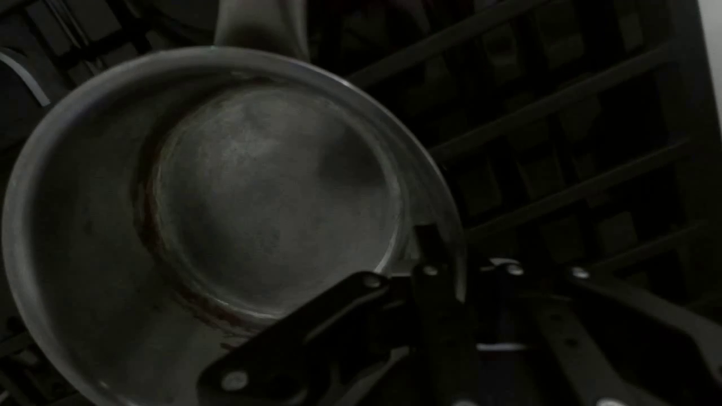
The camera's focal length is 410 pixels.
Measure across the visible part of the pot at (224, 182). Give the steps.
Physical span: about 13.7 cm
Edge pixels: (10, 284), (402, 124)
Apparent span = sqrt((402 - 10)^2 + (284 - 124)^2) = 423 px
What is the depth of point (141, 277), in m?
0.19
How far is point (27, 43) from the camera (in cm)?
20.1
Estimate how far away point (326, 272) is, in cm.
21.8
